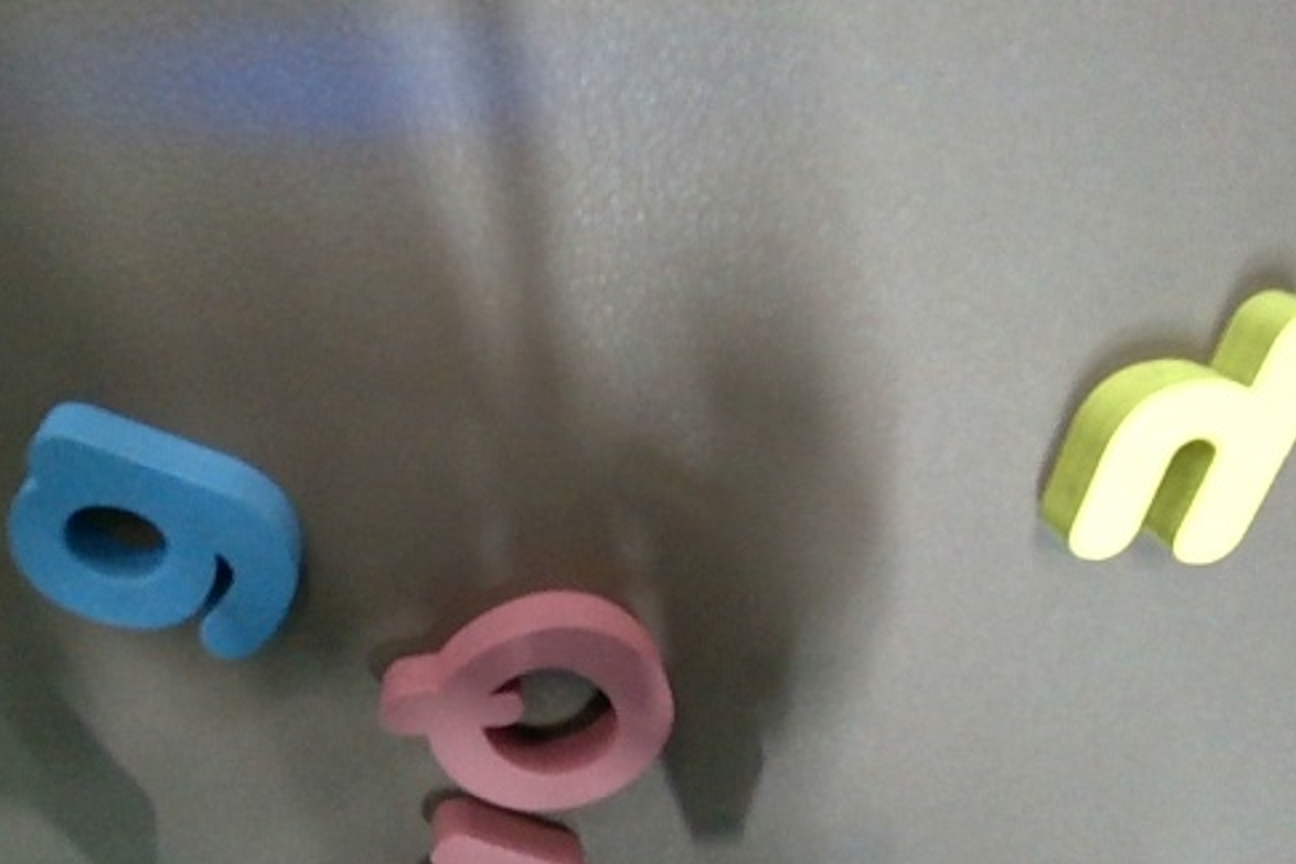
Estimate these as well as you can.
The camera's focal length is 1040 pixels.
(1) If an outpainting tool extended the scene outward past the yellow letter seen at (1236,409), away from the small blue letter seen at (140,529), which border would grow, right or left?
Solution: right
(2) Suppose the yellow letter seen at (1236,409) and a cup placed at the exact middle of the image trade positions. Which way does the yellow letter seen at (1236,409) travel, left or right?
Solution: left
